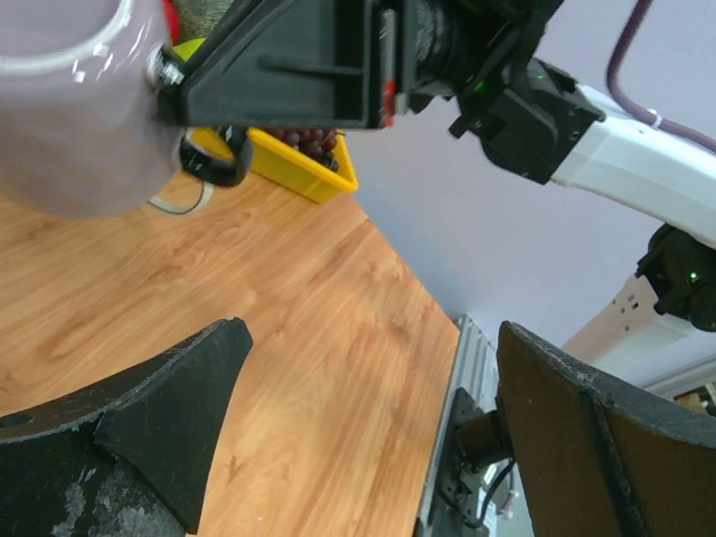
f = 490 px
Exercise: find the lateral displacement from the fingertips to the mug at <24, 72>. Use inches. 3.6 in to the left.
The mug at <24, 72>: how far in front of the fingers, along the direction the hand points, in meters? ~0.041 m.
